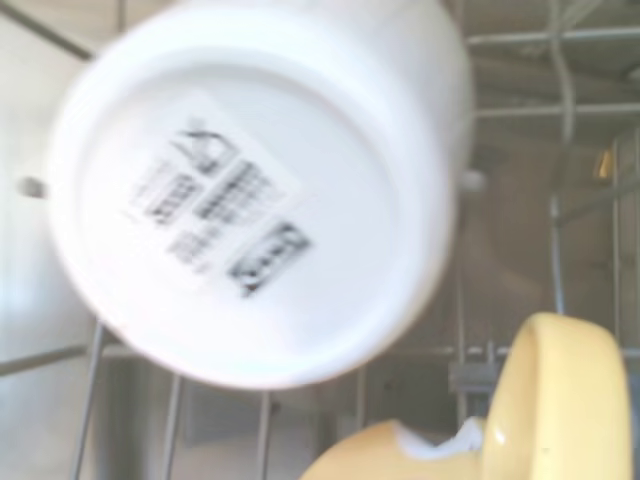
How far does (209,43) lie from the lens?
107 mm

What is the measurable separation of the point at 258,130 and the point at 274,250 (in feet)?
0.084

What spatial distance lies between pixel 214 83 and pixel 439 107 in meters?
0.050

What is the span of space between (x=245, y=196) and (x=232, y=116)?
0.054 feet

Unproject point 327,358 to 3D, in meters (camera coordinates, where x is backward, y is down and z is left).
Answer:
(-0.132, 0.025, 0.000)

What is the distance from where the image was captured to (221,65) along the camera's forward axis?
108 mm

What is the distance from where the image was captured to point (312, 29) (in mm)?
108

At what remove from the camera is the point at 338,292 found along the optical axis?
0.125 metres

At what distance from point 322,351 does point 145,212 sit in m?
0.048

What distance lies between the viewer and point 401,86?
110 mm

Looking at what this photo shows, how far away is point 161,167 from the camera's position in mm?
120

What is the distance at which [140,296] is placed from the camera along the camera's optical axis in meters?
0.132

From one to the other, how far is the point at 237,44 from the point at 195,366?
0.234 ft

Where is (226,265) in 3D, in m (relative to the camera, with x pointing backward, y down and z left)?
(-0.128, 0.005, 0.022)

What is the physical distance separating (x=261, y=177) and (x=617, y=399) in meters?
0.080

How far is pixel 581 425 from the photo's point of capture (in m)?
0.111

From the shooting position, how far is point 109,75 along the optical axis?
0.113 metres

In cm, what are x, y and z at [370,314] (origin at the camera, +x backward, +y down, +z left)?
(-12.5, 1.5, -0.9)
